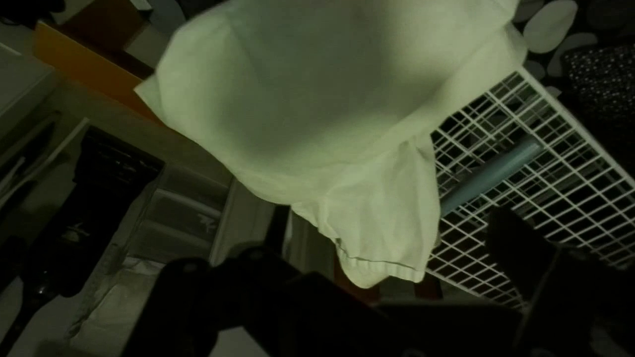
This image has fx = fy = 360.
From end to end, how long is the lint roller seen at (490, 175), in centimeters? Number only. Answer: 10.5
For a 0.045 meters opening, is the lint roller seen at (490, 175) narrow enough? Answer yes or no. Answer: yes
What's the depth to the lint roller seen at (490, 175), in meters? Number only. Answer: 0.340
